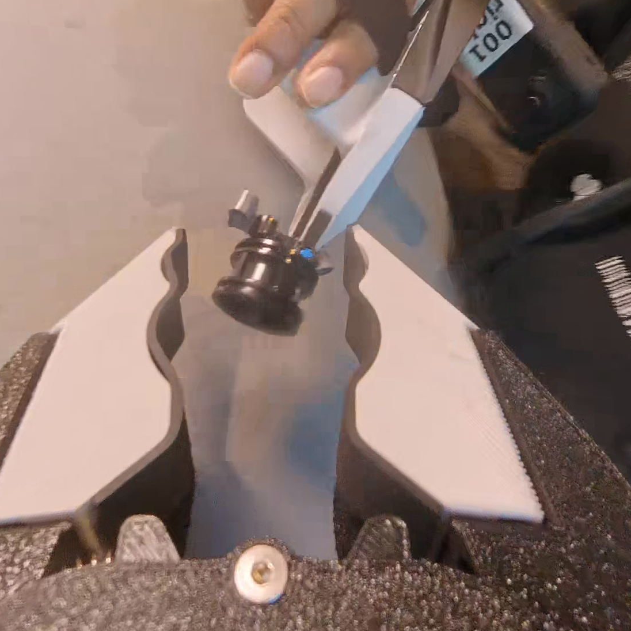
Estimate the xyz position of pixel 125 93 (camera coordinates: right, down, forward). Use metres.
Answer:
(-0.087, -0.102, 0.198)

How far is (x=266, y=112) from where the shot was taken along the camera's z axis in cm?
18.9

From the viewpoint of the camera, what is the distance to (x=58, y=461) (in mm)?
67

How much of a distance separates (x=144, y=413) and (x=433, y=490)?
0.149ft

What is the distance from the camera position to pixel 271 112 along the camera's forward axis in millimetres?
189

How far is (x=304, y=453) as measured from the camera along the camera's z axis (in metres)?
0.19

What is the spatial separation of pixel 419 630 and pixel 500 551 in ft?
0.06

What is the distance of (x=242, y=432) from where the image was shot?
0.17 meters

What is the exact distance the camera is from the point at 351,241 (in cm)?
13.3

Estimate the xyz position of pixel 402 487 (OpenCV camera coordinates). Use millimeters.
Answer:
(12, 24, 70)

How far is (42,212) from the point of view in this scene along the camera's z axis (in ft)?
0.51

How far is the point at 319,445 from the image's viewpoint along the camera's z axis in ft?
0.64

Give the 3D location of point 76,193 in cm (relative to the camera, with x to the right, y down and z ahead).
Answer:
(-9.2, -4.7, 16.6)

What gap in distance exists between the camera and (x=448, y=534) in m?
0.07
